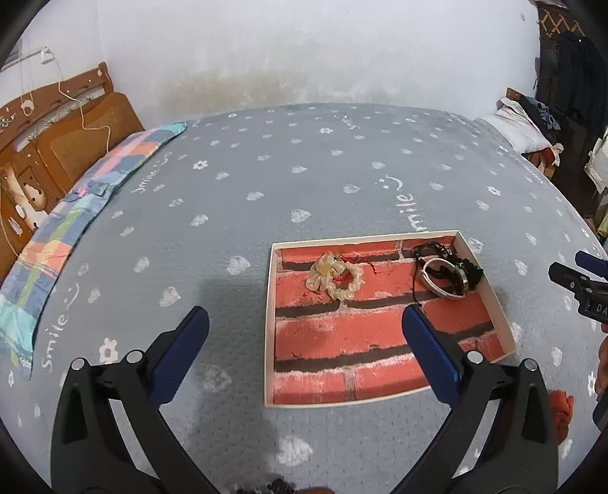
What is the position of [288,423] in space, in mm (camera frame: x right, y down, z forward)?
(-16, 201, 205)

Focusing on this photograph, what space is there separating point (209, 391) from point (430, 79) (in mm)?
1655

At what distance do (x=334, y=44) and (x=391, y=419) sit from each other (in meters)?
1.438

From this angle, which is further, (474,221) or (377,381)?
(474,221)

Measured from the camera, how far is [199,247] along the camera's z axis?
16.14 inches

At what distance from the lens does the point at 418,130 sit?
80.9 centimetres

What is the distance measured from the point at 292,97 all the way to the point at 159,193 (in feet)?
3.086

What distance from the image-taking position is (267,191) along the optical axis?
0.531 meters

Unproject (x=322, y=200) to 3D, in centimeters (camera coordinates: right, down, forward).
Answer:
(4.0, -8.8, 49.2)

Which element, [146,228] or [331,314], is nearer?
[331,314]

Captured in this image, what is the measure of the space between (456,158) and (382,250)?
557 millimetres

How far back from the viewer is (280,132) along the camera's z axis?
0.816 m

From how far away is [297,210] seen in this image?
470 millimetres

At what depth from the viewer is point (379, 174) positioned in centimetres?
56.0

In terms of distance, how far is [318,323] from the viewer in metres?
0.297

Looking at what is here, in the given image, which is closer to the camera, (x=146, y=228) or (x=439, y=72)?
(x=146, y=228)

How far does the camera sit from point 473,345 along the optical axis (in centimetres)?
24.0
